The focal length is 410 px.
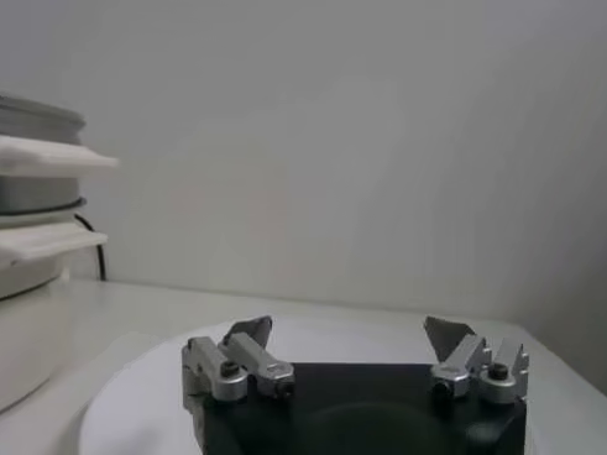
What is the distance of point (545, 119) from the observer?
1.783 feet

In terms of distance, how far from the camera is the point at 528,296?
583 millimetres

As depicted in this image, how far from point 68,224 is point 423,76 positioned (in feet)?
1.520

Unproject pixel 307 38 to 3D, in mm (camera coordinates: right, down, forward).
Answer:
(6, -260, 559)

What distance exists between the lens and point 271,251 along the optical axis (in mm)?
607

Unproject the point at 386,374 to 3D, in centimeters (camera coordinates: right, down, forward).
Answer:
(3.3, 5.9, 16.0)

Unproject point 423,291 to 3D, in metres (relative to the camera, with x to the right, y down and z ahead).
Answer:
(0.180, 0.096, 0.597)

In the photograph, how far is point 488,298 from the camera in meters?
0.589

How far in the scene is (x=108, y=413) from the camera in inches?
10.90

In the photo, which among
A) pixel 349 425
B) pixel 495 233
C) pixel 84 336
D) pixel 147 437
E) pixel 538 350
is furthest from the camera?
pixel 495 233

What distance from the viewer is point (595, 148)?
0.543 metres

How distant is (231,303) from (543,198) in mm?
471

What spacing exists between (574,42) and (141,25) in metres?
0.599

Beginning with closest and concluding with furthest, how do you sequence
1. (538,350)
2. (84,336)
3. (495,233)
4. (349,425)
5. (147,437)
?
(349,425) < (147,437) < (84,336) < (538,350) < (495,233)

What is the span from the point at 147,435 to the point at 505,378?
0.238 metres

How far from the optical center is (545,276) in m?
0.576

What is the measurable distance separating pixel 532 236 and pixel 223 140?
1.547 feet

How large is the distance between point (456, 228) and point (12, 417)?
0.530 meters

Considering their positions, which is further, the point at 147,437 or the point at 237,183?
the point at 237,183

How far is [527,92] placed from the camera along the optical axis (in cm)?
54.0

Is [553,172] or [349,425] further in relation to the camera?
[553,172]

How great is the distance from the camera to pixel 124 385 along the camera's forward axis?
0.305m

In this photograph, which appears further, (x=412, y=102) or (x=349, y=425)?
(x=412, y=102)
